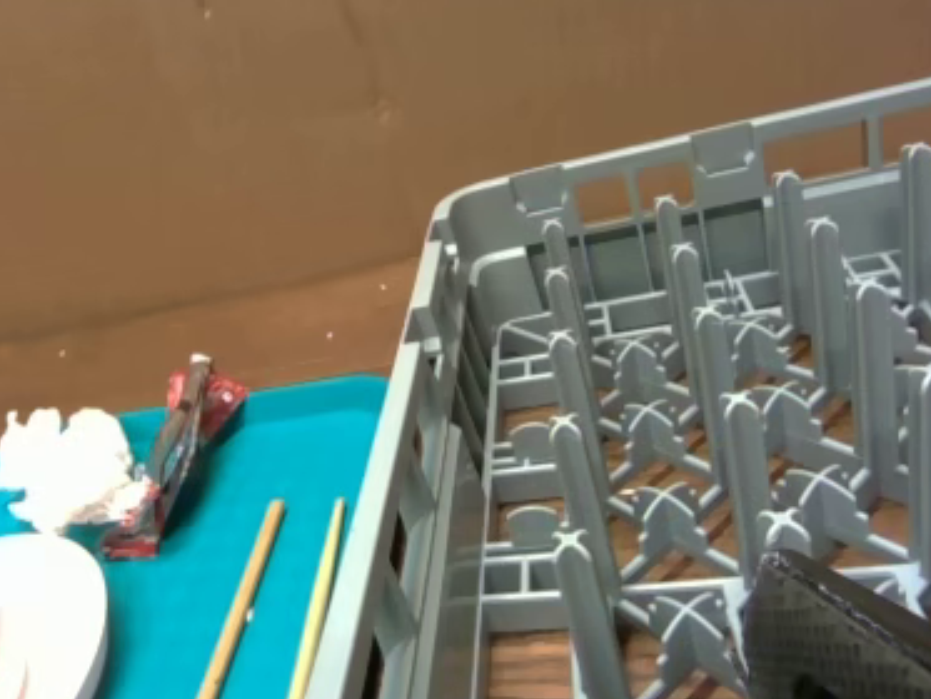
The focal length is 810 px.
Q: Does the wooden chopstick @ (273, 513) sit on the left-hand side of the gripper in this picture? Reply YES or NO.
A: YES.
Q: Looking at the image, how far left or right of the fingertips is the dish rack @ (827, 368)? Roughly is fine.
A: Right: 0.20 m.
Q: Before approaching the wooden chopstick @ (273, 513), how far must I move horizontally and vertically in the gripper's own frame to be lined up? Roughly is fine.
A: Left: 0.04 m, down: 0.19 m.
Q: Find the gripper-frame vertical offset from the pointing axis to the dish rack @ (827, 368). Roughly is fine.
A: Down: 0.10 m.
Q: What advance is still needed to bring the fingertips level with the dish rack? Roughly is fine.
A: 0.23 m.
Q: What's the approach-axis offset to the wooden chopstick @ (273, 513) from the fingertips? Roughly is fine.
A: 0.25 m.
